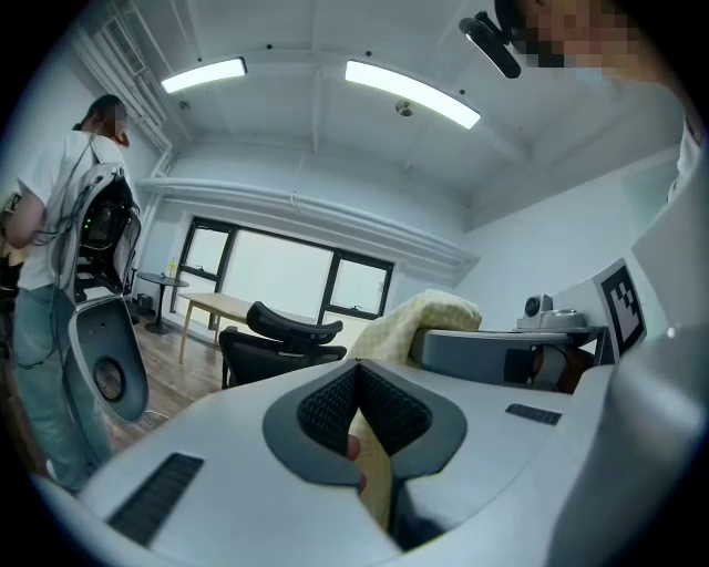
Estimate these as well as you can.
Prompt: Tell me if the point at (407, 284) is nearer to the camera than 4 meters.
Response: yes

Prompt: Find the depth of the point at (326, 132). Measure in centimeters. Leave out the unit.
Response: 204.1

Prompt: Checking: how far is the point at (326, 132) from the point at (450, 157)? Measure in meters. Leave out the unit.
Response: 1.933

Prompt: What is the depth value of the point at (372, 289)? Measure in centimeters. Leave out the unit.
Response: 273.7

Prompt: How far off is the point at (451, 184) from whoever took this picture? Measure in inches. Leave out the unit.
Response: 98.3

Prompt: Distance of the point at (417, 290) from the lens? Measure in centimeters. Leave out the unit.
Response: 255.0

